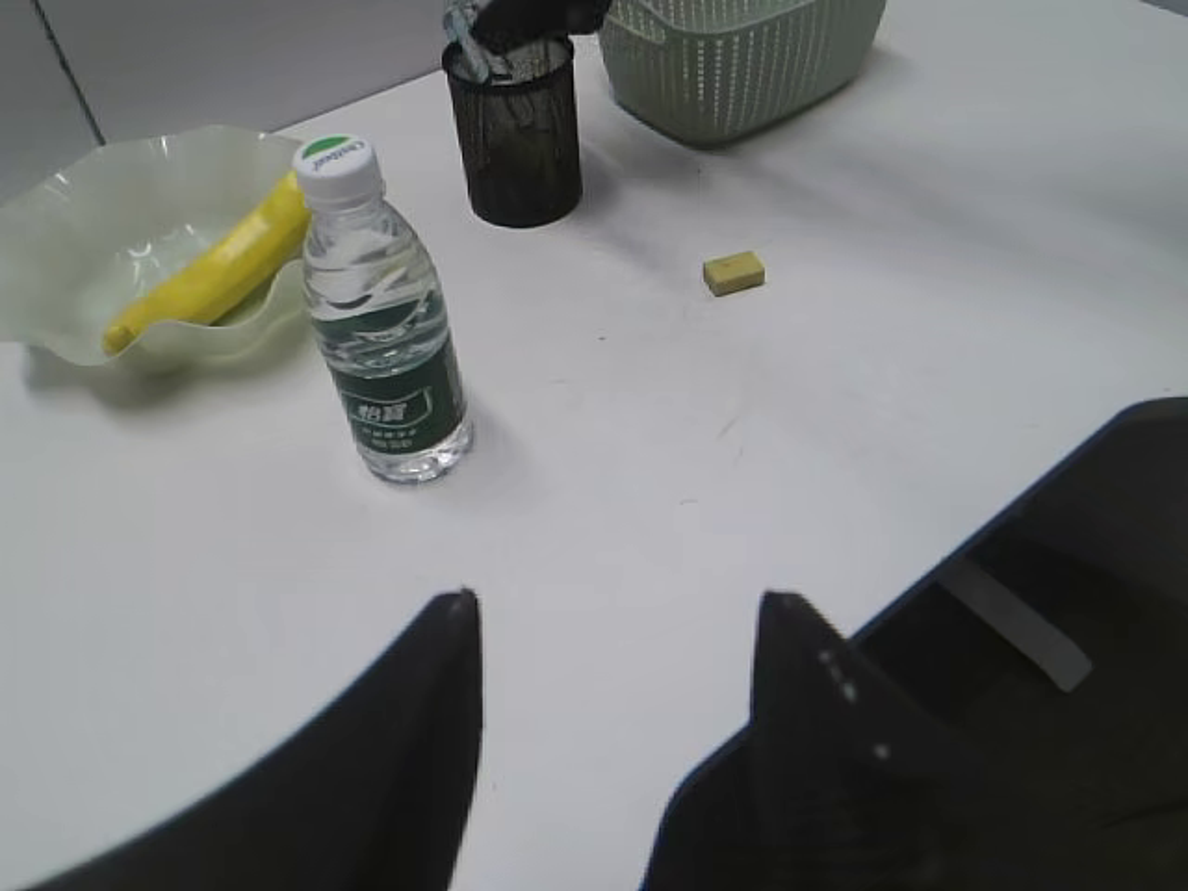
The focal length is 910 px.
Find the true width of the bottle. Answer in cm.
~5 cm

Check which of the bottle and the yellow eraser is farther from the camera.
The yellow eraser

